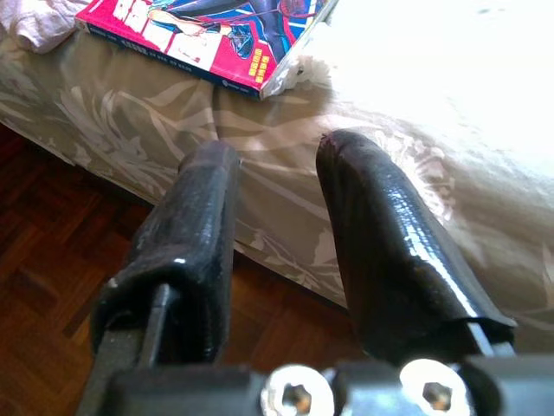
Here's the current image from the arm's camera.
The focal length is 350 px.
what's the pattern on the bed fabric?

It has a pale floral or leafy pattern on a beige, slightly shiny background.

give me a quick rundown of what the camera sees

Two black gripper fingers point toward the side of a bed or mattress with a shiny beige cover. A colourful, mostly pink and blue flat package sits on top, with some pale pink cloth at the upper left. Dark reddish-brown wood flooring shows below.

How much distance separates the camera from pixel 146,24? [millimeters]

312 millimeters

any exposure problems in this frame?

Yes, the upper right is blown out to white by bright light.

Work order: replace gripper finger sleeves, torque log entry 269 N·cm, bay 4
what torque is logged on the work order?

269 N·cm

